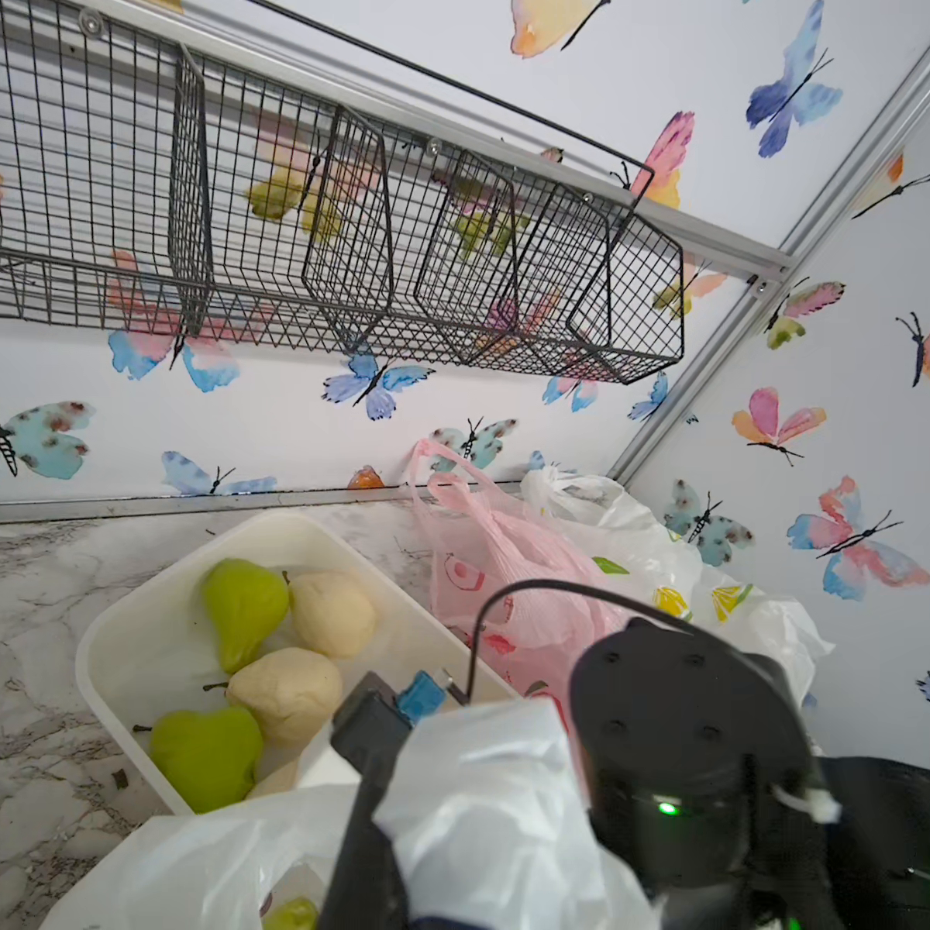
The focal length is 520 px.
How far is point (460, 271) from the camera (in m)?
0.53
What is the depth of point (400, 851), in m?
0.07
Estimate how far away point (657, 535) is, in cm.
67.4
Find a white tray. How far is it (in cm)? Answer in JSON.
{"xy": [148, 647], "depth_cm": 44.0}
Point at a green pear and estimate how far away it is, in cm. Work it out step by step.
Location: (246, 595)
Opposite edges: (211, 621), (289, 601)
Size in the image = √((289 − 211)² + (621 − 601)²) = 81 px
Real size ≈ 6.6 cm
Distance = focal length × real size ÷ size in the image = 520 × 6.6 ÷ 81 = 42.4 cm
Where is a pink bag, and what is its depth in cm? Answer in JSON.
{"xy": [494, 544], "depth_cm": 48.1}
